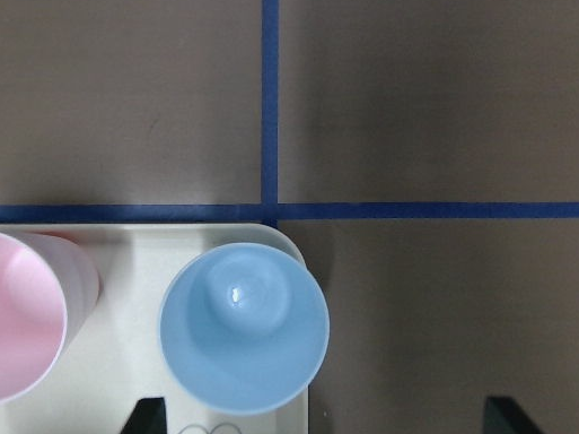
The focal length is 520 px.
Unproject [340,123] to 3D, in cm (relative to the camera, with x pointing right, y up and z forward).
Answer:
(3.1, 5.6, 31.6)

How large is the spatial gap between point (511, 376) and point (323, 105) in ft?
0.678

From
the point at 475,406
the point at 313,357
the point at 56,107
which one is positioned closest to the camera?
the point at 313,357

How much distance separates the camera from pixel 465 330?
32.7cm

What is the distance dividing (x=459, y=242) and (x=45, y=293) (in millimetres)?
249

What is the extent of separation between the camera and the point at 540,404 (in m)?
0.332

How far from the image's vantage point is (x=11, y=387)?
0.774 ft

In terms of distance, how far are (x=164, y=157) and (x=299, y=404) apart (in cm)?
17.0

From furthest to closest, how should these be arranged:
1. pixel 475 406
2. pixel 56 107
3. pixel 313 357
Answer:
pixel 475 406, pixel 56 107, pixel 313 357

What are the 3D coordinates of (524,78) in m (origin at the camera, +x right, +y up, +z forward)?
(0.144, 0.085, 0.323)

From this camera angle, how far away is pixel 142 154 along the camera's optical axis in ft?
1.014

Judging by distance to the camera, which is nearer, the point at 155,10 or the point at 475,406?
the point at 155,10

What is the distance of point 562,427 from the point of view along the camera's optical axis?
0.333 metres

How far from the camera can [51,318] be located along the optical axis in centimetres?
30.3

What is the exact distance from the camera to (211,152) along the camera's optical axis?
312mm

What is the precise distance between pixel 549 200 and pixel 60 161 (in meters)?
0.297

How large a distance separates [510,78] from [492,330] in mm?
156

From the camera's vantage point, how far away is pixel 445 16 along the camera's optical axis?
31.8 cm

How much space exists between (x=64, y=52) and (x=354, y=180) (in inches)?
7.30

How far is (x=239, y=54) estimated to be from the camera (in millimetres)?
310

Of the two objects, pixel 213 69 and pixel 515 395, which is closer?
pixel 213 69

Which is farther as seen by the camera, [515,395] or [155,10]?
[515,395]

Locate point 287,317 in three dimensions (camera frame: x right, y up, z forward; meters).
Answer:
(-0.001, -0.058, 0.305)
